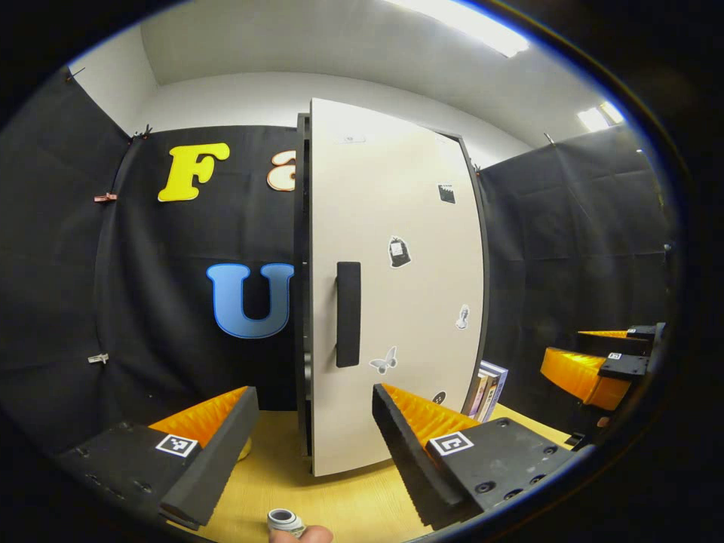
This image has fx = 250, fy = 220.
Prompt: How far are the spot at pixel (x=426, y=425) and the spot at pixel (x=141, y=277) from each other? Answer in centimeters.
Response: That's roughly 96.9 centimeters.

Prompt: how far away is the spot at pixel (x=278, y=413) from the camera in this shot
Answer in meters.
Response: 0.697 meters from the camera.

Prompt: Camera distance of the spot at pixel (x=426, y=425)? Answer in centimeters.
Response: 9.9 centimeters or so.

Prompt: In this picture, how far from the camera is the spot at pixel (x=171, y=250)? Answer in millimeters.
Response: Estimated at 662 millimeters.

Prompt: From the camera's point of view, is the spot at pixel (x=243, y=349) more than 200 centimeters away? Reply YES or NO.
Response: NO.

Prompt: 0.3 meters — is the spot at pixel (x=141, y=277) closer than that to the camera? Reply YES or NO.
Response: NO.

